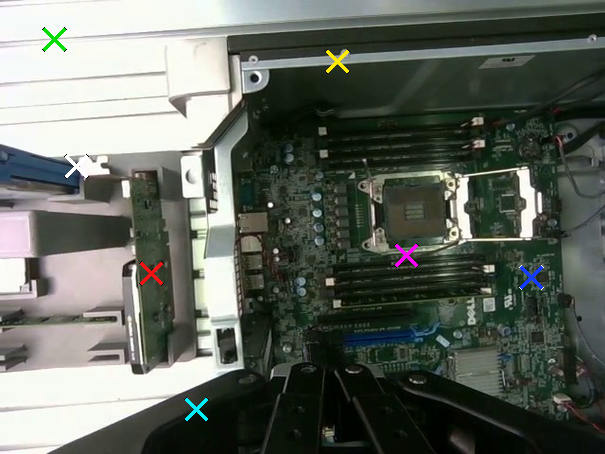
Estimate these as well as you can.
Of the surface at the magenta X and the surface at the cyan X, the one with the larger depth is the surface at the magenta X.
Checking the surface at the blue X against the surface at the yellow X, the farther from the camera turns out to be the surface at the blue X.
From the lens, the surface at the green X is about 36.5 centimetres away.
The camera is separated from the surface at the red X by 31.0 centimetres.
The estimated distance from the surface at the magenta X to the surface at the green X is 40.6 centimetres.
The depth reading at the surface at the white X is 32.4 centimetres.
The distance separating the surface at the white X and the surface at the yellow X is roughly 25.2 centimetres.
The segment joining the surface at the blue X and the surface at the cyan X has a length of 36.7 centimetres.
